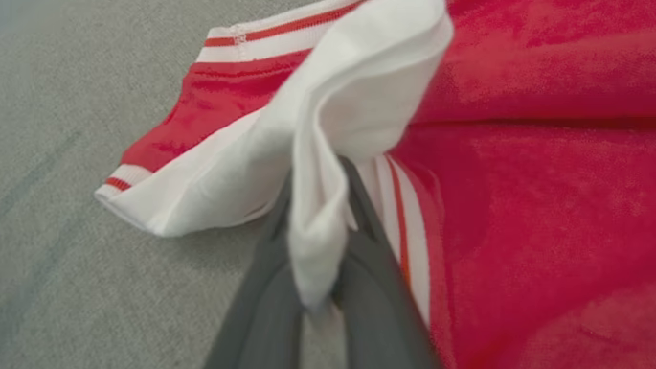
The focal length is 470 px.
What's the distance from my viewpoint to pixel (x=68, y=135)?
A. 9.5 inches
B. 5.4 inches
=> A
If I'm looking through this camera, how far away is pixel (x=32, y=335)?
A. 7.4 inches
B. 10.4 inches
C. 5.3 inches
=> A
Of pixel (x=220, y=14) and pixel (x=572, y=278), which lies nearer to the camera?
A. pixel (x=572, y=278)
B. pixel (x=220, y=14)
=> A
